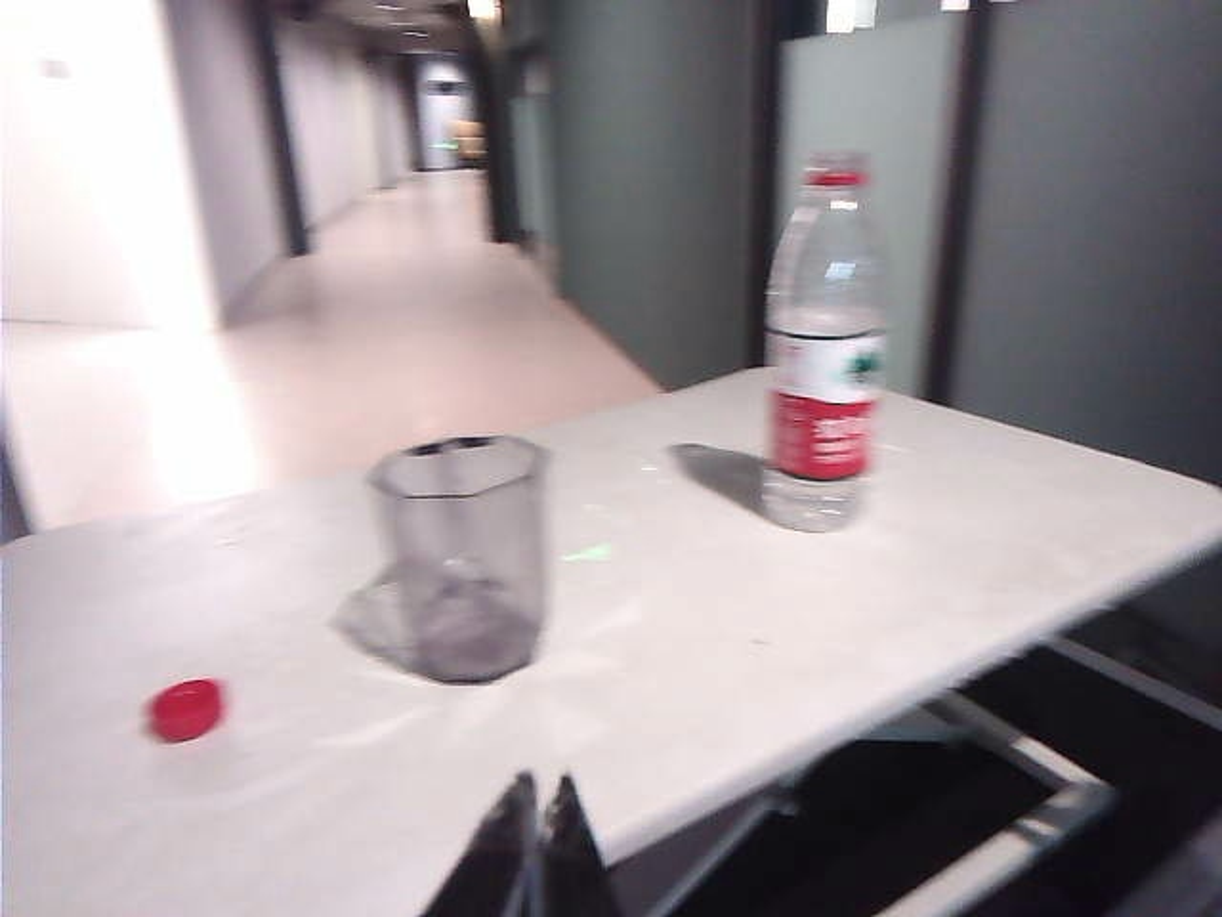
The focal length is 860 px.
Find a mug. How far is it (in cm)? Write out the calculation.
Position in the image: (461, 554)
Opposite edges: (457, 438), (457, 681)
Apparent size = 681 - 438 = 243 px
True size: about 12.1 cm
Distance from the camera = focal length * true size / apparent size = 860 * 12.1 / 243 = 42.8 cm
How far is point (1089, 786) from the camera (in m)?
0.657
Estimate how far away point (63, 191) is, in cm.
504.5
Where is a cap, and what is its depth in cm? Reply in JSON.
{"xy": [184, 709], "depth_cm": 39.8}
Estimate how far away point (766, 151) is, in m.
2.318
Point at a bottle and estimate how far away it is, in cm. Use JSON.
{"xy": [821, 352], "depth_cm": 51.1}
